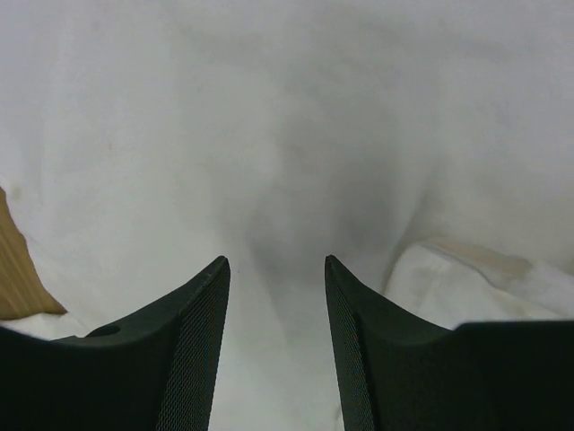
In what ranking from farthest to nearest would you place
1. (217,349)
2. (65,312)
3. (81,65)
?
(65,312)
(81,65)
(217,349)

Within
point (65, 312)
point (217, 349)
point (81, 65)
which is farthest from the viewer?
point (65, 312)

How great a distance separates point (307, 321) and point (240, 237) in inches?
2.14

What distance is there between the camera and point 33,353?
4.1 cm

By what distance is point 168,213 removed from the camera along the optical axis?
17.1cm

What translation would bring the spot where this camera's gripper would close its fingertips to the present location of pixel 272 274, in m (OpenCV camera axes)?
(-0.002, 0.008, 0.021)

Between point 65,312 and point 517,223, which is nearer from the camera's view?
point 517,223

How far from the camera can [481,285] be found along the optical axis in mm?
149

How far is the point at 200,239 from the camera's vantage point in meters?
0.17

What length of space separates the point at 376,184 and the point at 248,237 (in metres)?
0.06

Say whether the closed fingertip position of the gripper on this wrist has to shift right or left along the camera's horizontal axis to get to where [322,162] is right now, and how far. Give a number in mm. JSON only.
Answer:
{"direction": "right", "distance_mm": 19}

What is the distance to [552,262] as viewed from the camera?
13.9cm

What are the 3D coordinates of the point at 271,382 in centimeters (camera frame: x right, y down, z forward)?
(-1.0, 9.4, 20.1)

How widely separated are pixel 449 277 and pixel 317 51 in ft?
0.35

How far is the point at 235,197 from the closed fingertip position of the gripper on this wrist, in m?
0.04

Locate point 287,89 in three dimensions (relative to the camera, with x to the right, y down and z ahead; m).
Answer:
(-0.001, -0.049, 0.135)

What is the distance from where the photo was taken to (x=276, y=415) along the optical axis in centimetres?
21.1

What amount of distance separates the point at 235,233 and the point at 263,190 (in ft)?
0.09

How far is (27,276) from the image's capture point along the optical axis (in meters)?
0.22

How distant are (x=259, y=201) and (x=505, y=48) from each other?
10.6cm

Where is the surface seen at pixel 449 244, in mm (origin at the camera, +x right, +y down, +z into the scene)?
(66, 11, 145)

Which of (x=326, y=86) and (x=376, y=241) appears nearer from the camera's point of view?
(x=326, y=86)

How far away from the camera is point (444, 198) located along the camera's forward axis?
0.14 m

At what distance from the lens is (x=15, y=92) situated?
0.17m

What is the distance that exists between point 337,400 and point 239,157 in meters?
0.14

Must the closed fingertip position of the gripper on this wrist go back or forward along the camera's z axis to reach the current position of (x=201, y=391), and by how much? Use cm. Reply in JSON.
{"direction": "back", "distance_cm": 4.7}

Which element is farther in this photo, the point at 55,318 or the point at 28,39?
the point at 55,318
